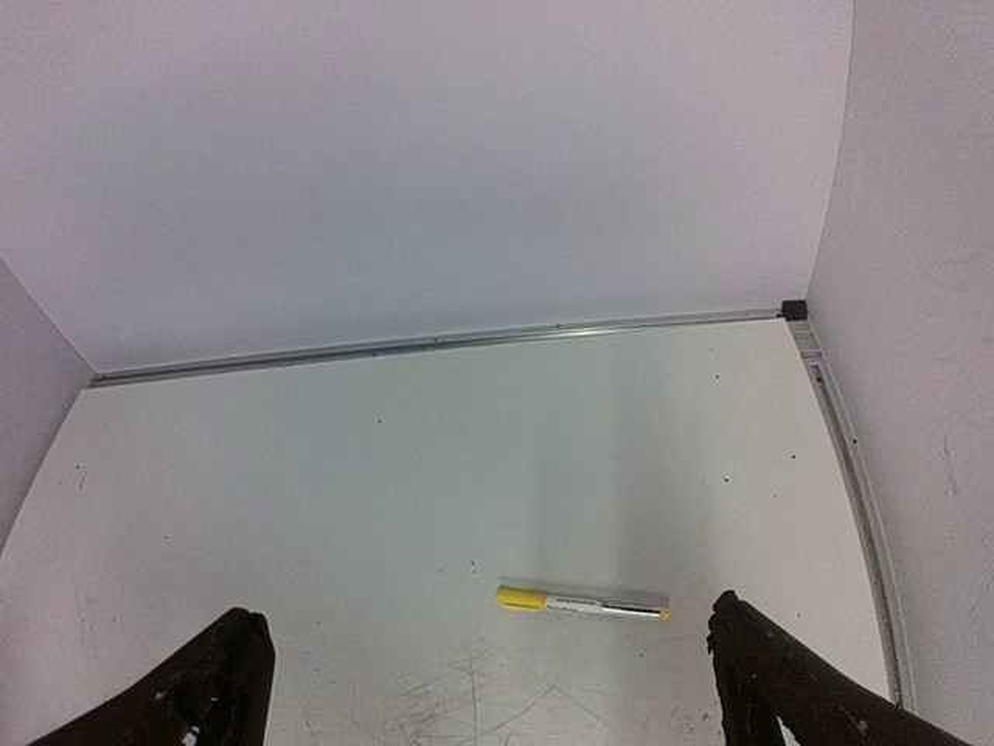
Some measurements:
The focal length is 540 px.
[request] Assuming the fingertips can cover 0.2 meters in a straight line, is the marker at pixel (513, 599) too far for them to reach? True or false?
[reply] True.
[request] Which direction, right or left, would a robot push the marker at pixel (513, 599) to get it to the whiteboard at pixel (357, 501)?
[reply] Left.
